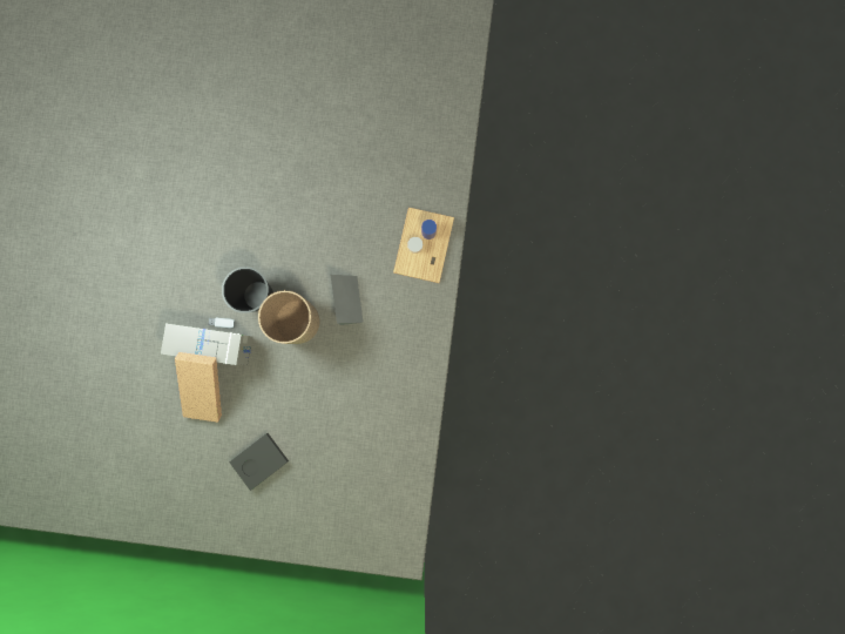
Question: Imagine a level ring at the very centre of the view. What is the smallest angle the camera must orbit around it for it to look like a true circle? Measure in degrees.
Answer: 4

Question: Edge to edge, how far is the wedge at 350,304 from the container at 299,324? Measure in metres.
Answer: 0.034

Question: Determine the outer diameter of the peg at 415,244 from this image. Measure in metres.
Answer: 0.027

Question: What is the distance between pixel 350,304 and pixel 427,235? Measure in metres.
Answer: 0.182

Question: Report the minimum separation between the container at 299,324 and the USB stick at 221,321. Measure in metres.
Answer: 0.072

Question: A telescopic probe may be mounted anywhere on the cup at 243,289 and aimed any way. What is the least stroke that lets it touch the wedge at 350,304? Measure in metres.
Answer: 0.105

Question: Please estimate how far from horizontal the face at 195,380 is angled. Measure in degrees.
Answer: 41

